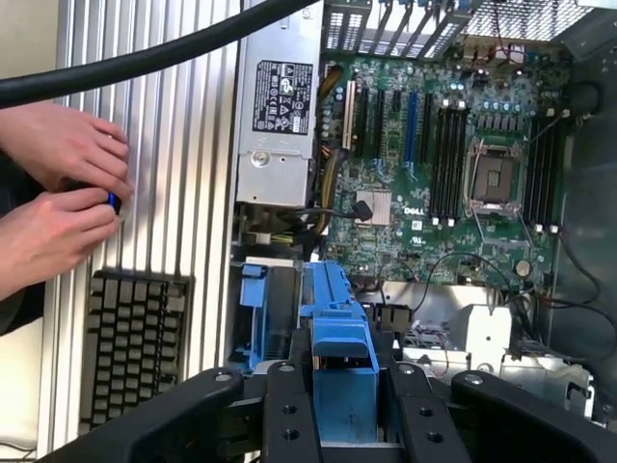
camera-to-keyboard at pixel <130, 348> distance	488 millimetres
point <161, 446> camera depth	83 millimetres
point-to-point distance the keyboard at pixel <130, 348>–point <463, 310>	418 millimetres
point <225, 331> distance from lens	349 millimetres
point <373, 128> depth	490 millimetres
